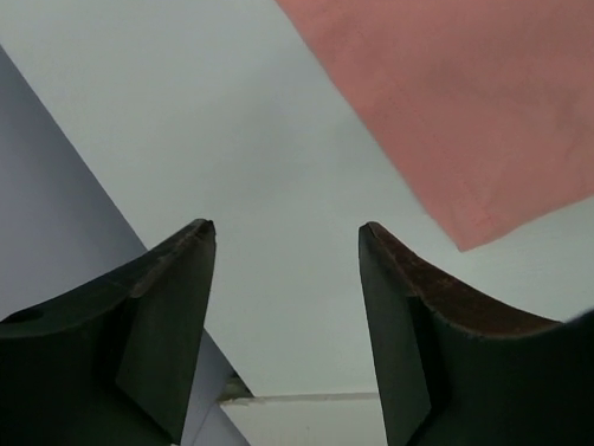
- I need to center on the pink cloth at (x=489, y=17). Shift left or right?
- Right.
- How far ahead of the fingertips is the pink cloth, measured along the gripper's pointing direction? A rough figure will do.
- 8 cm.
